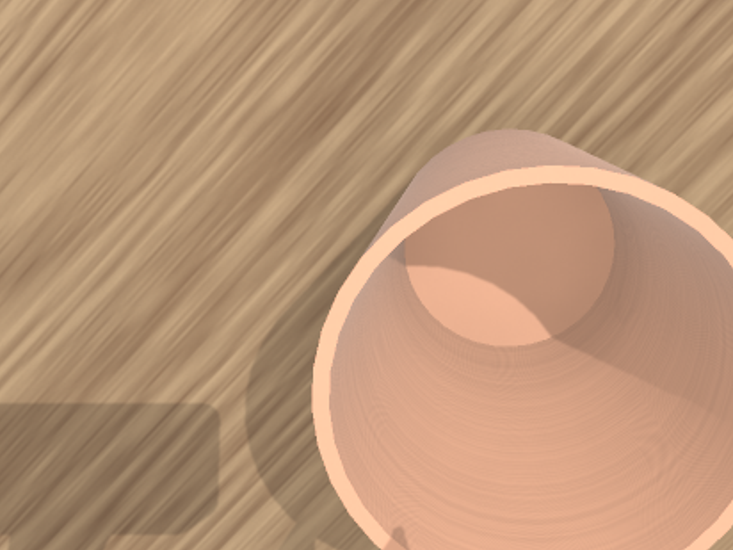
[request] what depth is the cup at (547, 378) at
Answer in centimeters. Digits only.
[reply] 29.7
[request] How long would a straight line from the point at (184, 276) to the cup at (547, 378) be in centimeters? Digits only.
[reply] 9.5
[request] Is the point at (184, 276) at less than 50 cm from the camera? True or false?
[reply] true
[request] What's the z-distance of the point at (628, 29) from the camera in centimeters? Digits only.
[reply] 29.4
